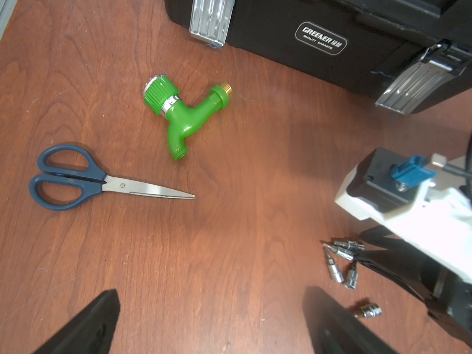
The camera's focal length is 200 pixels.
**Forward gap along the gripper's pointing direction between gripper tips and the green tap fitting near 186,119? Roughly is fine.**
17 cm.

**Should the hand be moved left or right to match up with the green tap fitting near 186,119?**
Left.

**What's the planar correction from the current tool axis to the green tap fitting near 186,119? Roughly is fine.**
Left by 3 cm / up by 5 cm.

